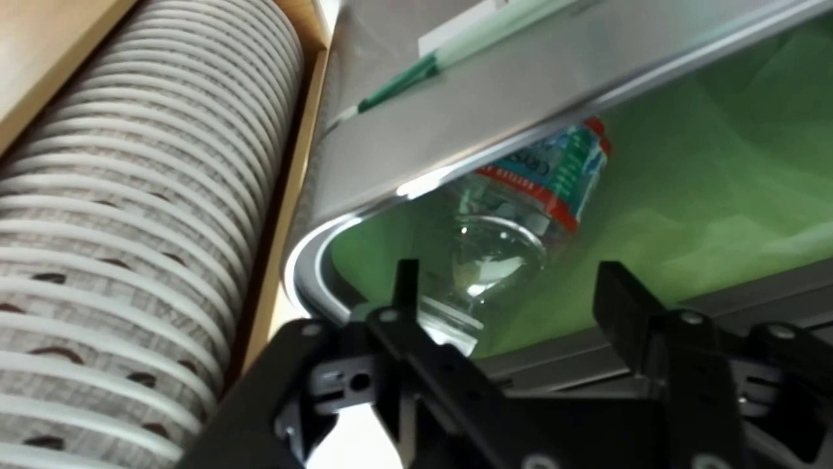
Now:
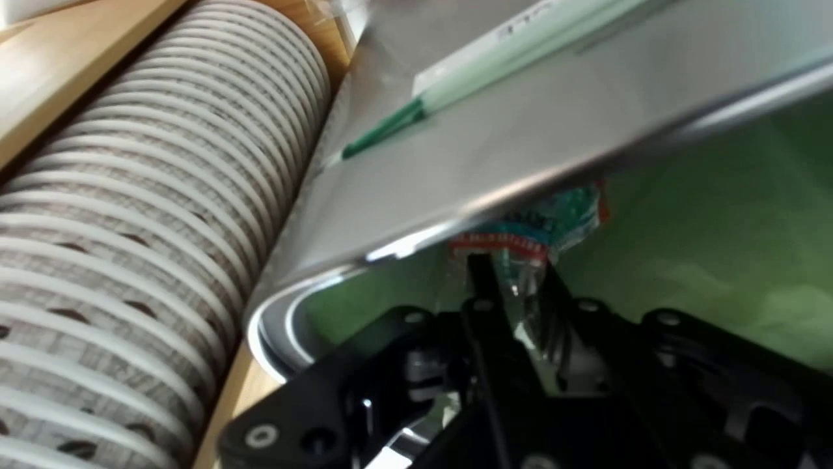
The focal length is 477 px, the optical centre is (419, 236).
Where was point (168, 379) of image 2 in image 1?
[203, 322]
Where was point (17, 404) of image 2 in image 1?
[86, 340]
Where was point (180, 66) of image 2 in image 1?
[170, 37]
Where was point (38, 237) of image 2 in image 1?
[71, 195]
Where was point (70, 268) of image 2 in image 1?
[108, 223]
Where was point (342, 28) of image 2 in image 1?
[315, 3]
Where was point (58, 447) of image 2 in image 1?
[127, 376]
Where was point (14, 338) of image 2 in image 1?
[71, 284]
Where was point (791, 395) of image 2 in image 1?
on the gripper
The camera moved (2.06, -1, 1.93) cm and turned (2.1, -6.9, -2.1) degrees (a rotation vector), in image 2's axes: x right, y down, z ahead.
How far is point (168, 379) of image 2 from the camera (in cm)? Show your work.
Same point in image 1: (203, 322)
Lens distortion: small
With the camera's turn undone = (203, 322) rotated by (-2.1, 6.9, 2.1) degrees = (265, 329)
Parallax in x = 265 − 168 = 97 px
Pixels from centre = 265 − 419 = -154 px
Depth = (focal length × move right − pixels from centre × move ahead) / parallax = (477 × 2.06 − (-154) × 1.93) / 97 = (982.62 − (-297.22)) / 97 = 1279.84 / 97 = 13.2 cm
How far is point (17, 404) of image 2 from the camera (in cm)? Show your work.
Same point in image 1: (86, 340)
Lens distortion: small
With the camera's turn undone = (86, 340) rotated by (-2.1, 6.9, 2.1) degrees = (159, 340)
Parallax in x = 159 − 17 = 142 px
Pixels from centre = 159 − 419 = -260 px
Depth = (focal length × move right − pixels from centre × move ahead) / parallax = (477 × 2.06 − (-260) × 1.93) / 142 = (982.62 − (-501.8)) / 142 = 1484.42 / 142 = 10.5 cm
